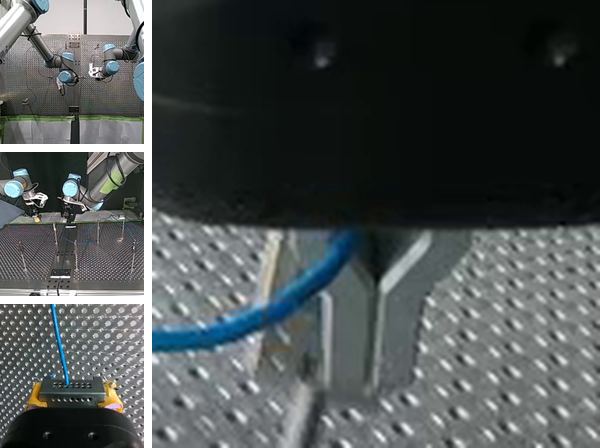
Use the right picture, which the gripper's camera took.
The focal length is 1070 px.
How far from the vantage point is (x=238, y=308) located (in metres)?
0.446

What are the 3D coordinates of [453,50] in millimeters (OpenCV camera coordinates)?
(6, -13, 83)

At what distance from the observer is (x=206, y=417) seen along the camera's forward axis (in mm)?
376

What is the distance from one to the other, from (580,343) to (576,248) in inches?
3.78

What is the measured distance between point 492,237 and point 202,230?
15.3 centimetres

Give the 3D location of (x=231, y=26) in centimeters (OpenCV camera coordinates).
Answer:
(-1.1, -1.5, 8.0)

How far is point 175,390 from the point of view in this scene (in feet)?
1.268

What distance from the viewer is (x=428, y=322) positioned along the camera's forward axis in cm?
47.1

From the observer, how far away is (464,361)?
0.452m

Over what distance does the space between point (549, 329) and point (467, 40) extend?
41.6 centimetres

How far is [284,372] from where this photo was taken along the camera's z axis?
0.228 metres

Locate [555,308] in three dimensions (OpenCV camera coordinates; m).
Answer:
(0.084, 0.040, 0.508)

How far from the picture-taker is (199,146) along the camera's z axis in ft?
0.288

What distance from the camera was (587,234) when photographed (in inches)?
23.13

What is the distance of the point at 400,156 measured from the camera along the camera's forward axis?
0.294ft
